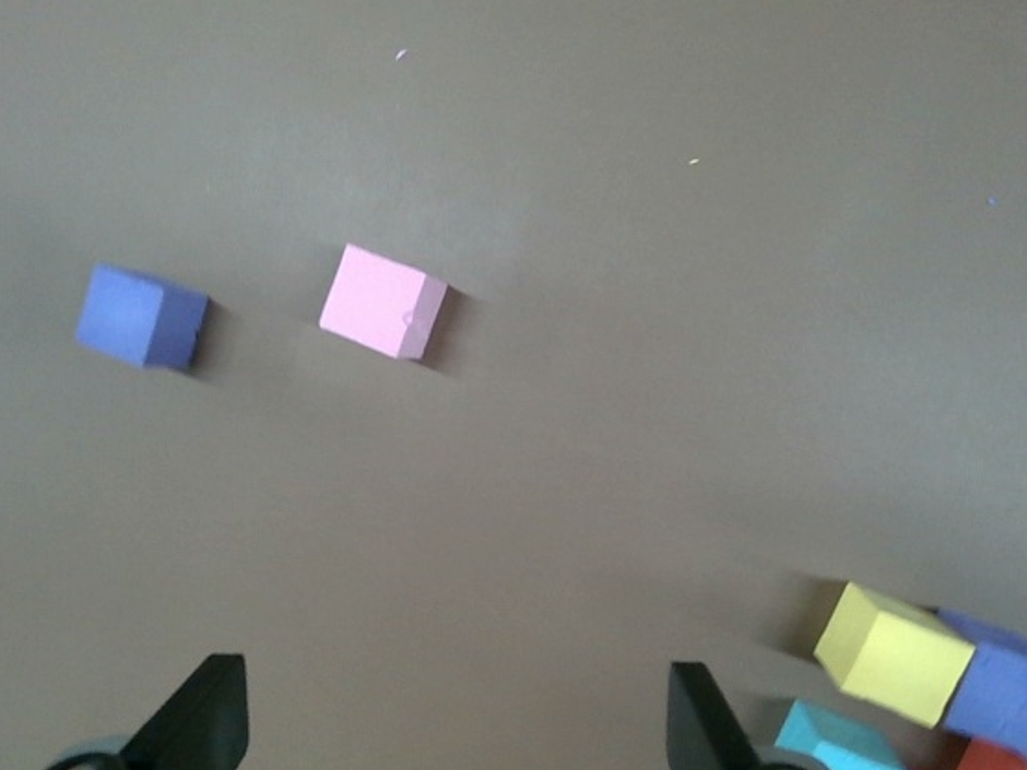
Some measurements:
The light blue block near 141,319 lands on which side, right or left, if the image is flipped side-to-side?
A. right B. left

A

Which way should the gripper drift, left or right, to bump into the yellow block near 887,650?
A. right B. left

A

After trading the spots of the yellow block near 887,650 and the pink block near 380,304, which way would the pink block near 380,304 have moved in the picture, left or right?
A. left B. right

B

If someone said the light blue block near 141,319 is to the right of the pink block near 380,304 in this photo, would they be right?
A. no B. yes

A

